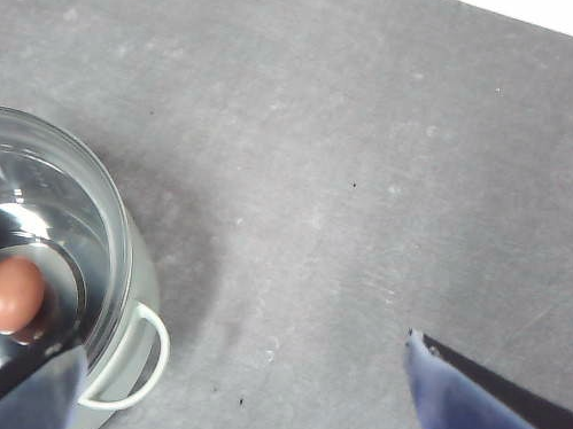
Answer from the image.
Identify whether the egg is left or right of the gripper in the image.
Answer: left
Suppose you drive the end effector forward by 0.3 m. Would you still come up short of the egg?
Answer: no
